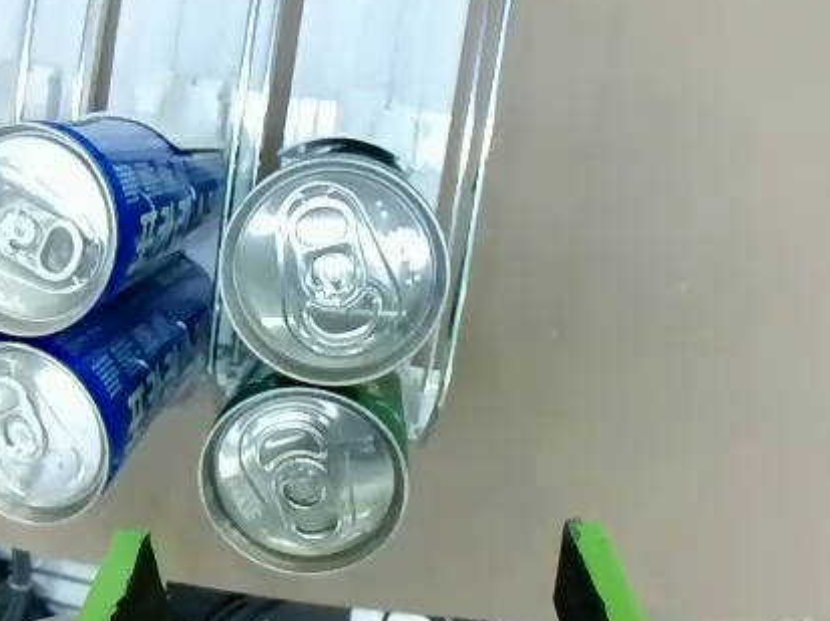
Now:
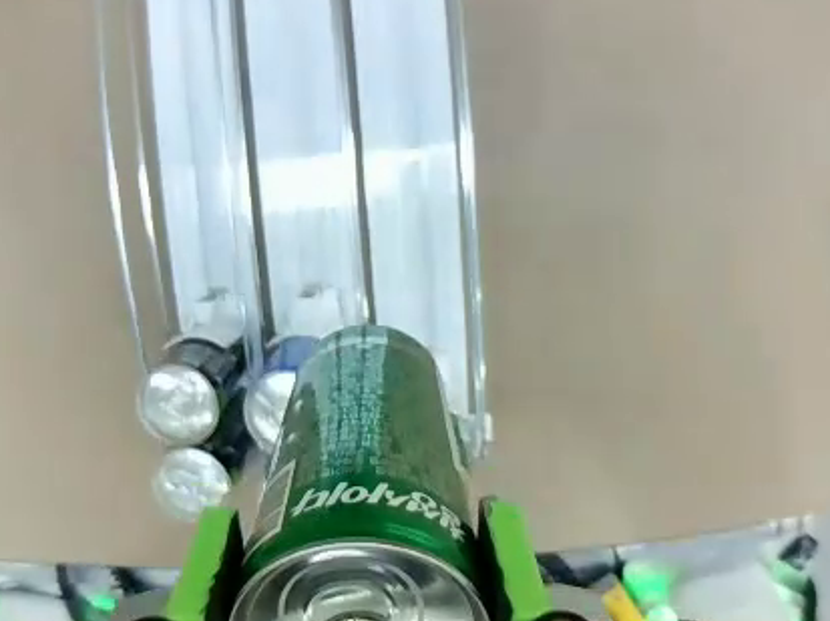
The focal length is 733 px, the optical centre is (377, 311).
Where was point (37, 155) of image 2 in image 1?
out of view
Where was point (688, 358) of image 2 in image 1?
[779, 349]
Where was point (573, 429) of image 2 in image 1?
[580, 429]
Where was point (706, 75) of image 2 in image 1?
out of view
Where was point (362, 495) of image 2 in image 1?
moved
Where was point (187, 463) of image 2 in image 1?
out of view
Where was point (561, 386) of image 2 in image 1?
[578, 351]
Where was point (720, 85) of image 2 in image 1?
out of view
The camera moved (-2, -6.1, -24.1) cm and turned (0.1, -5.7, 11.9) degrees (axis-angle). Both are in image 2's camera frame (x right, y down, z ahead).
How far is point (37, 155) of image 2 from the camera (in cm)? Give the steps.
Same point in image 1: out of view, so can't triangulate
Depth by eye: about 52.2 cm
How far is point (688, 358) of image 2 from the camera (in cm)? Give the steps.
Same point in image 1: (779, 349)
Lens distortion: too large to triangulate
Depth by eye: about 53.4 cm
